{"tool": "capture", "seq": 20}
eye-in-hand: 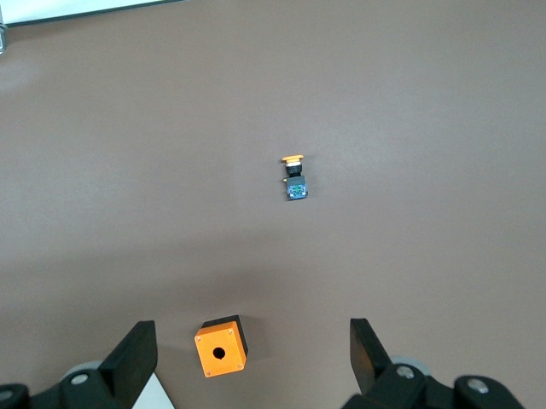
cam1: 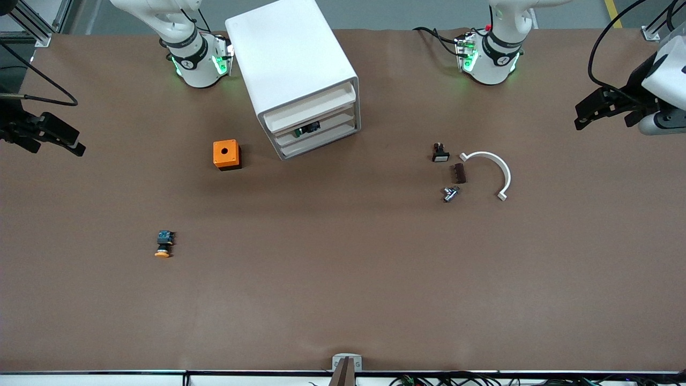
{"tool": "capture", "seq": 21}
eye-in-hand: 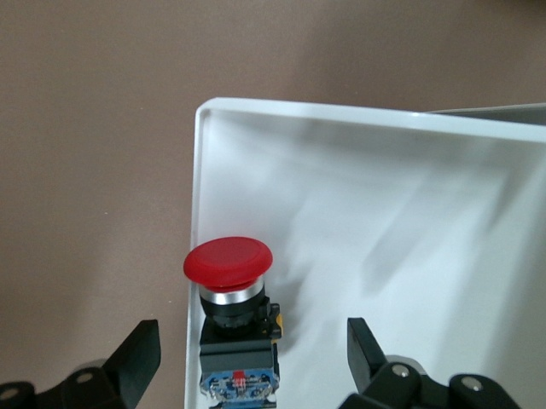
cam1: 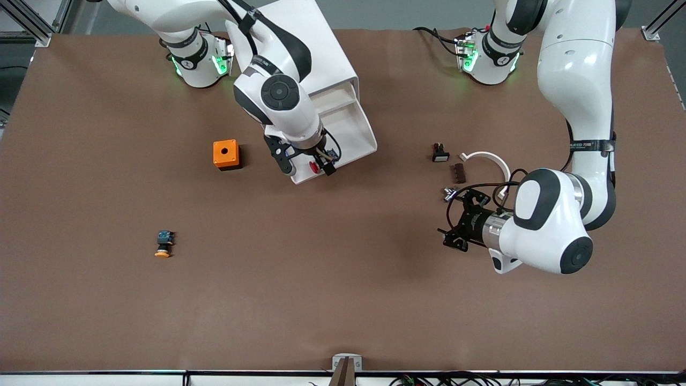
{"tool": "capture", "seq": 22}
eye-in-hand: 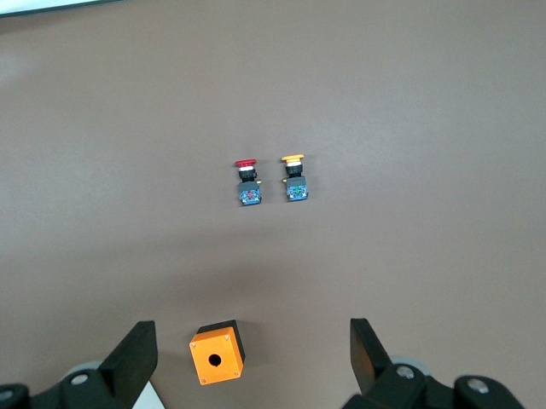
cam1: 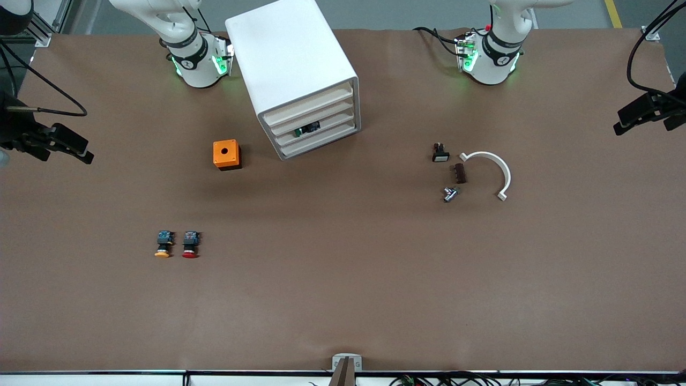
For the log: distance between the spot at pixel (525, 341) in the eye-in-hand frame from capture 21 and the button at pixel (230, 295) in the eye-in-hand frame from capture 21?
Around 6.1 in
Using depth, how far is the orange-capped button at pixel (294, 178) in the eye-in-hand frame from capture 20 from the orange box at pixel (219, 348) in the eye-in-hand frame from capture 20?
Around 13.0 in
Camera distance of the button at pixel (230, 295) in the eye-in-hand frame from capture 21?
Around 5.3 in
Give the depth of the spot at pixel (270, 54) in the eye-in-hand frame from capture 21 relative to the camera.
Around 10.9 in
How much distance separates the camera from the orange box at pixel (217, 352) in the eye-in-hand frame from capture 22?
Around 21.7 in
